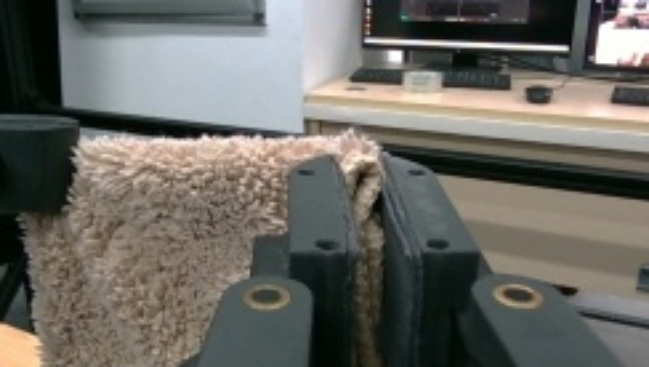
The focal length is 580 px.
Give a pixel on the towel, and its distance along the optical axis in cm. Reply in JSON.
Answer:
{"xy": [168, 248], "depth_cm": 16.1}

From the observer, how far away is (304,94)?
58.32 inches

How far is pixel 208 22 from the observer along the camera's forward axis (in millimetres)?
1510

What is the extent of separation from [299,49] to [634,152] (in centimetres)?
78.9

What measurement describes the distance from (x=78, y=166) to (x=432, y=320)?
0.405 feet

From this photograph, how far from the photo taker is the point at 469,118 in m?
1.319

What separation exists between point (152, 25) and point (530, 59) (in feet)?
3.572

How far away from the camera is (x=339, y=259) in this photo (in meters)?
0.076

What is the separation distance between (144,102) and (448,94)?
86.1 centimetres

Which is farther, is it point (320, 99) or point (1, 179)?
point (320, 99)

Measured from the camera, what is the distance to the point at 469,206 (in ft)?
4.740

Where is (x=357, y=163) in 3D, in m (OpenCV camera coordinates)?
(0.006, -0.004, 0.104)

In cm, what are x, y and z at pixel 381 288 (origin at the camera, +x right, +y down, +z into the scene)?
(0.9, 1.7, 9.5)

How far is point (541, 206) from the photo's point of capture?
4.499 feet

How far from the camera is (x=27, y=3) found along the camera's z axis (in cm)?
146.4

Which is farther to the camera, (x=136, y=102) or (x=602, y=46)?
(x=136, y=102)

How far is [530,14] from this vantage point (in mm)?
1601

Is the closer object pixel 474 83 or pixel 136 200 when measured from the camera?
pixel 136 200
